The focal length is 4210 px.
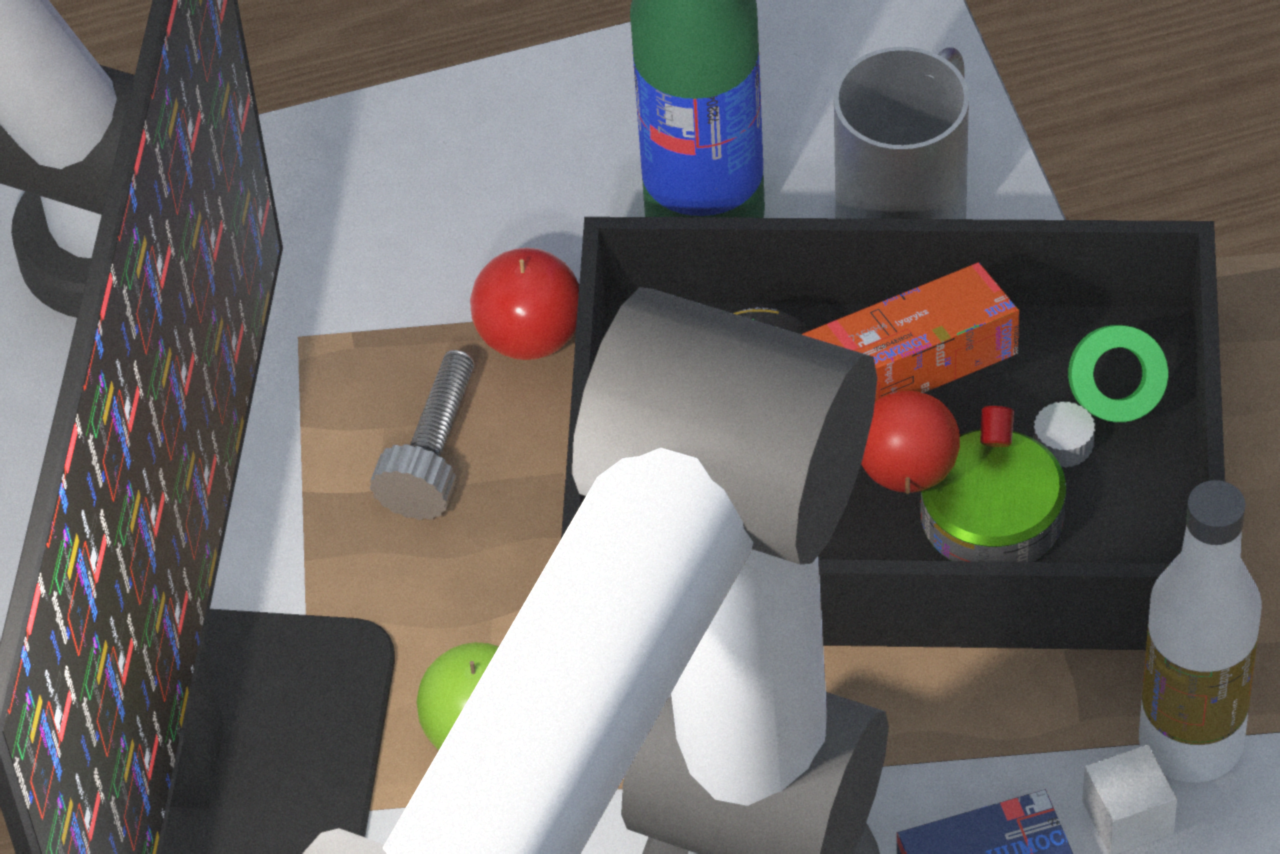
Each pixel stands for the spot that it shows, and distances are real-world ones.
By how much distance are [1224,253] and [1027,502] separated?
1387mm

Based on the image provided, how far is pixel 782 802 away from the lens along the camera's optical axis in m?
2.181

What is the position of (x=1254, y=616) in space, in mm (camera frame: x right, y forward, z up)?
(333, 2278, -103)

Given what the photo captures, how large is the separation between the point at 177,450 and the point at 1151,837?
59.2cm

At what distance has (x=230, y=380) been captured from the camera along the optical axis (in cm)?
233.3

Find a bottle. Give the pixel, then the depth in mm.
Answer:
[1202,644], 2272 mm

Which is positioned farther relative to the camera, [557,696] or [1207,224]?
[1207,224]

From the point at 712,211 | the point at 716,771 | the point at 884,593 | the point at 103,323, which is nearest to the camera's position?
the point at 103,323

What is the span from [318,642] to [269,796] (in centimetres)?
10.7

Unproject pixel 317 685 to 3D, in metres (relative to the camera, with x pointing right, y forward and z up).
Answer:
(-0.187, 2.439, -0.150)

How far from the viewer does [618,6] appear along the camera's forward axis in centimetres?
401.1

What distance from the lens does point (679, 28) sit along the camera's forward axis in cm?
247.1

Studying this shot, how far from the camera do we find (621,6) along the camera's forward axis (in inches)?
157.89

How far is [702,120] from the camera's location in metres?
2.525

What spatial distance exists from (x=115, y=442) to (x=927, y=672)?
581mm

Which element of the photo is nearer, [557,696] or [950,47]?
[557,696]

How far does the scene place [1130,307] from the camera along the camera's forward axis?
8.477 ft

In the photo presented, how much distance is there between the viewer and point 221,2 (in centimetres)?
225.0

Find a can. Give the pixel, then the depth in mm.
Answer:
(996, 502), 2459 mm
